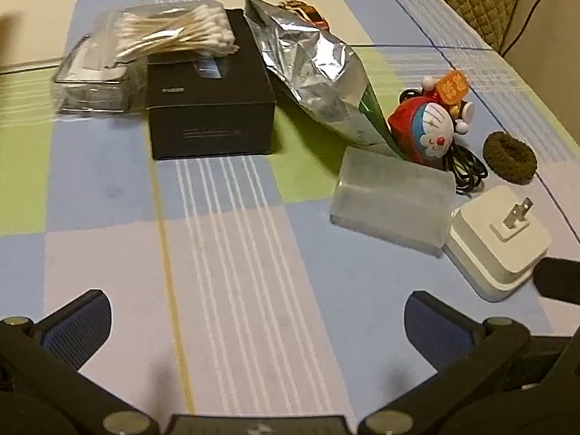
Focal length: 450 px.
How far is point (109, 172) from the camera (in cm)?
27.9
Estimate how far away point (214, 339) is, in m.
0.217
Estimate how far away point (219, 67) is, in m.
0.291
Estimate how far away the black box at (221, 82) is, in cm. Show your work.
Real size ≈ 7.7 cm
Endpoints: (147, 86), (268, 80)
Size in the image = √((268 − 147)² + (86 − 80)²) = 121 px
Depth = focal length × real size / size in the image = 450 × 7.7 / 121 = 28.6 cm
